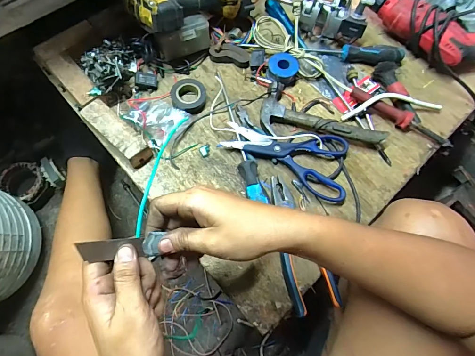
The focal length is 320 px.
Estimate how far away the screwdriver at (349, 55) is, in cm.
59.7
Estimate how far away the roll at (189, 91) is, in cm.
55.7
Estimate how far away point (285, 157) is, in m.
0.51
